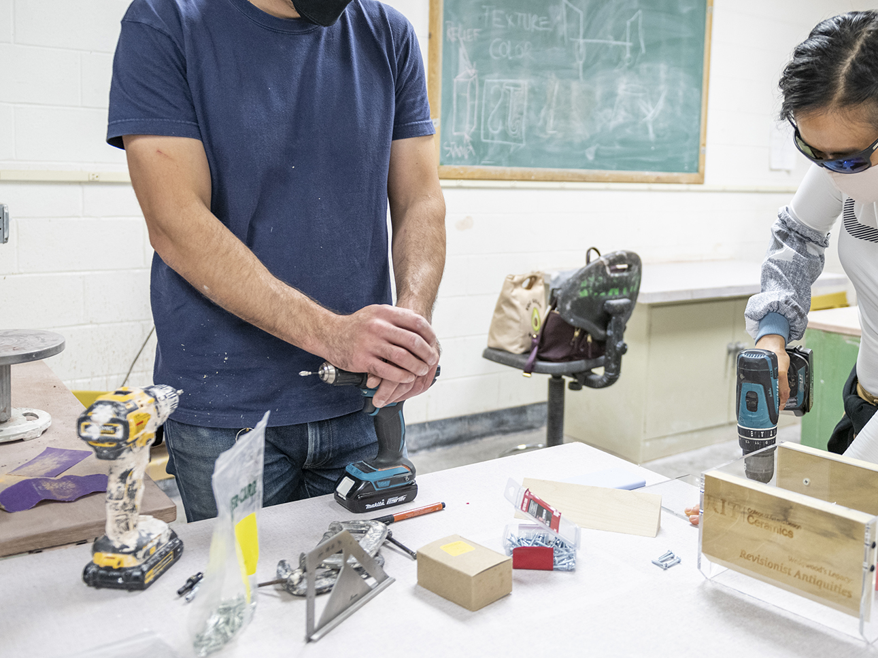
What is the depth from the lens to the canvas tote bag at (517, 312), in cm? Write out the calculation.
Edge pixels: (535, 271), (511, 352)
True size across the view ≈ 29.3 cm
Size in the image = sqrt((535 - 511)^2 + (352 - 271)^2) = 84 px
Focal length ≈ 850 px
Depth = focal length * true size / size in the image = 850 * 29.3 / 84 = 296.5 cm
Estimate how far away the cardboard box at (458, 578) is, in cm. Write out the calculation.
Edge pixels: (416, 551), (511, 591)
True size across the view ≈ 11.0 cm
Size in the image = sqrt((511 - 416)^2 + (591 - 551)^2) = 103 px
Depth = focal length * true size / size in the image = 850 * 11.0 / 103 = 90.8 cm
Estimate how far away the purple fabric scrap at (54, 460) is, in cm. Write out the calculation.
Edge pixels: (7, 473), (92, 452)
True size across the view ≈ 12.3 cm
Size in the image = sqrt((92 - 7)^2 + (473 - 452)^2) = 88 px
Depth = focal length * true size / size in the image = 850 * 12.3 / 88 = 118.8 cm
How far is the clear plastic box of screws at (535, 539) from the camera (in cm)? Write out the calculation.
Edge pixels: (503, 532), (576, 555)
True size across the view ≈ 9.0 cm
Size in the image = sqrt((576 - 503)^2 + (555 - 532)^2) = 77 px
Depth = focal length * true size / size in the image = 850 * 9.0 / 77 = 99.4 cm
